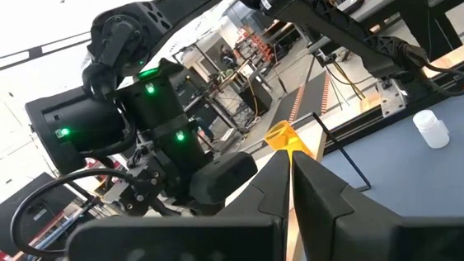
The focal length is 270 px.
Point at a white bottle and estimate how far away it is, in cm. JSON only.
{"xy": [431, 125], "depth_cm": 42.3}
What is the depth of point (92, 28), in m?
0.26
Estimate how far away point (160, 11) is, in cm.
29.4
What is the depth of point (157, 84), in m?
0.28
